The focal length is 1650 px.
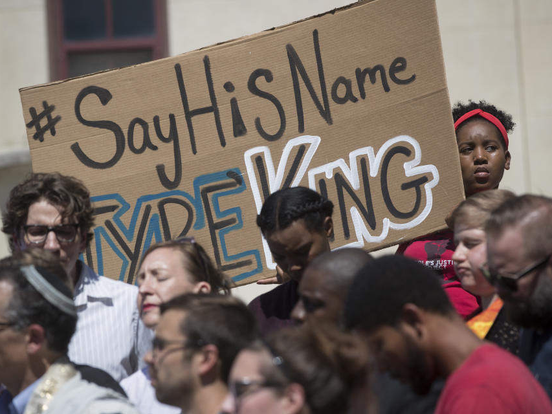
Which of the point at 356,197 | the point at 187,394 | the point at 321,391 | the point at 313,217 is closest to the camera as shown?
the point at 321,391

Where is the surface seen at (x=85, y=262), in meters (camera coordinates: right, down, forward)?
(-0.87, 0.26, 7.53)

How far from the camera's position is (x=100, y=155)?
7.72 meters

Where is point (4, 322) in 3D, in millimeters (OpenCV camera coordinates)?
(-809, 344, 4912)

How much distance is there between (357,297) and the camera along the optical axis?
4.02 m

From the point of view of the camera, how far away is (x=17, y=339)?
490 cm

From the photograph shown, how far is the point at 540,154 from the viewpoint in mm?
14717

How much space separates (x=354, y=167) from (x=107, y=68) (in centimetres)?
911

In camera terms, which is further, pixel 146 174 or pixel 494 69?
pixel 494 69

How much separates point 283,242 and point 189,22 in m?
9.48

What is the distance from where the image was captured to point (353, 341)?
3852 mm

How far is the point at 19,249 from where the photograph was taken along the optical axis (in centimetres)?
648

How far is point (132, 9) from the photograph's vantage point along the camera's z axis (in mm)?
16121

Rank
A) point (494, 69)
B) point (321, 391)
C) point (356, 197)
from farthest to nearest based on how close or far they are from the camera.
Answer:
point (494, 69) → point (356, 197) → point (321, 391)

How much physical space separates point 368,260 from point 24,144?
10772 mm

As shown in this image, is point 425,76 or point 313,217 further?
point 425,76

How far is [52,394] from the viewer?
4721mm

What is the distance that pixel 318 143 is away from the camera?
7.55 m

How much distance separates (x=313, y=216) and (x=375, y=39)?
164 centimetres

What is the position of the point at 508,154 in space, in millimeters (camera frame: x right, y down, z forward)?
(1061, -238, 7550)

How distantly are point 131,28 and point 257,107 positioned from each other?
869cm

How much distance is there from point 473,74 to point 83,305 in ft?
29.5

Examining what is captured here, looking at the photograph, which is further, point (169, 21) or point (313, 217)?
point (169, 21)
